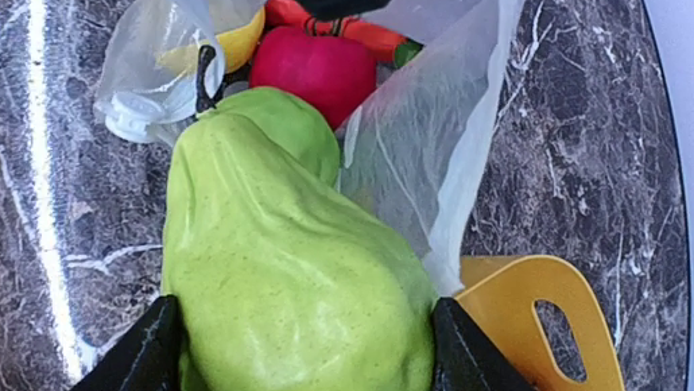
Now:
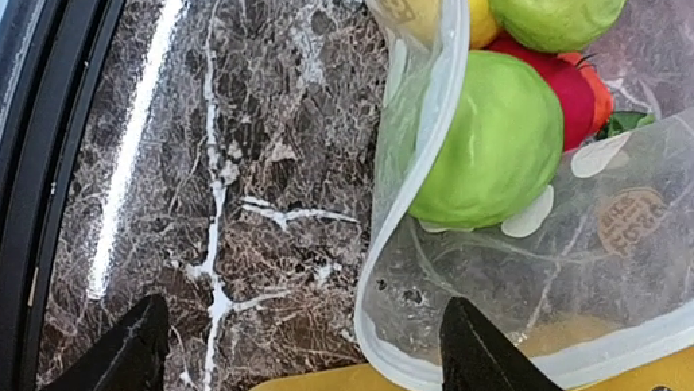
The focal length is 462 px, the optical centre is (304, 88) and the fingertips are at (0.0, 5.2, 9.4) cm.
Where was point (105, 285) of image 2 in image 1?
out of view
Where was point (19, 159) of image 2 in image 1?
out of view
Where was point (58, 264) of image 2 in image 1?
out of view
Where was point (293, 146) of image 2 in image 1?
[86, 201]
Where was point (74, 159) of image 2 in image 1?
out of view
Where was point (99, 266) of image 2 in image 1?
out of view
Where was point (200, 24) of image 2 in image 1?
out of view
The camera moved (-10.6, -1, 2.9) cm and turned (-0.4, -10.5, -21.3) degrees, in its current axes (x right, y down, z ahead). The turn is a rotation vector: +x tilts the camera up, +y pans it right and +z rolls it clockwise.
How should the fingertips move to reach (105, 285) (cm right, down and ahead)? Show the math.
In image 1: out of view, so can't triangulate
Estimated depth ≈ 25.6 cm
Right of the camera ≈ -12.6 cm
Down from the camera ≈ 12.4 cm
From the fingertips = (right, down, depth) - fingertips = (-12.6, 12.4, 25.6) - (0.0, 5.2, 9.4) = (-12.6, 7.2, 16.2) cm
Between the fingers? no
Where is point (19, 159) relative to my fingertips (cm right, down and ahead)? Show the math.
In image 1: out of view, so can't triangulate
Estimated depth ≈ 26.4 cm
Right of the camera ≈ -18.9 cm
Down from the camera ≈ 4.7 cm
From the fingertips = (right, down, depth) - fingertips = (-18.9, 4.7, 26.4) - (0.0, 5.2, 9.4) = (-18.9, -0.5, 17.0) cm
Between the fingers? no
